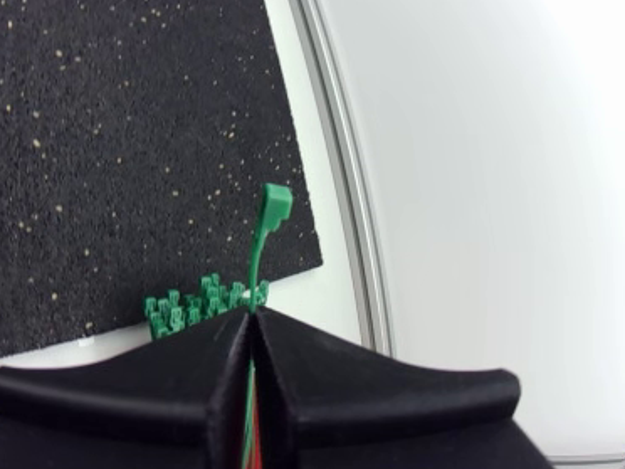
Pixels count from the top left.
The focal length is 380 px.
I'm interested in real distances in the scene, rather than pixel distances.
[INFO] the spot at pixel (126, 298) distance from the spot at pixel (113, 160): 12 centimeters
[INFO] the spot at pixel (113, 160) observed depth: 30 centimeters
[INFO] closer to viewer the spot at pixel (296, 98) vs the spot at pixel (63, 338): the spot at pixel (63, 338)
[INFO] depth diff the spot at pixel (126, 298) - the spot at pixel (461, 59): -17 centimeters
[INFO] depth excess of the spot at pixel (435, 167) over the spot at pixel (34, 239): 28 centimeters
